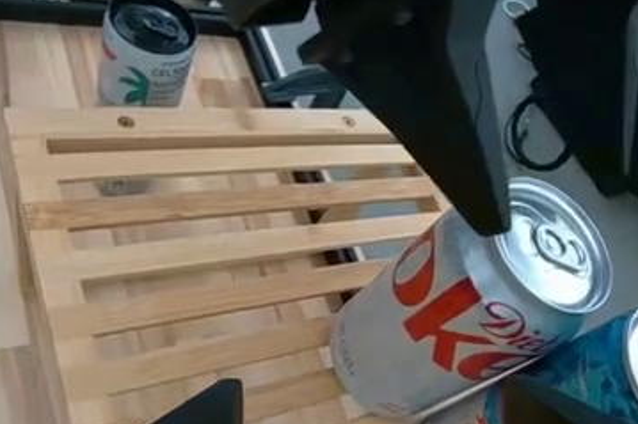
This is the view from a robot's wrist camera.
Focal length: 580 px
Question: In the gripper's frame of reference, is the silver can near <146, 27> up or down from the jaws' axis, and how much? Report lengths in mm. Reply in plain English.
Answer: In the end effector's frame, the vertical correction needed to align with the silver can near <146, 27> is 90 mm up.

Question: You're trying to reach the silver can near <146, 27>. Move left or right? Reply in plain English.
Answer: For alignment with the silver can near <146, 27>, the direction of travel is left.

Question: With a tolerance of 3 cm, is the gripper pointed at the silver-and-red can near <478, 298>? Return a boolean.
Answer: False

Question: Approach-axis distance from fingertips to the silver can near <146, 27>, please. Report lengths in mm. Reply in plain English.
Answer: The fingertips would come level with the silver can near <146, 27> after a forward move of 303 mm.

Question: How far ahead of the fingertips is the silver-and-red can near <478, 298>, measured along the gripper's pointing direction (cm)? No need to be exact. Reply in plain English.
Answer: In the pointing direction, the distance still to close between the jaws and the silver-and-red can near <478, 298> is 9 cm.

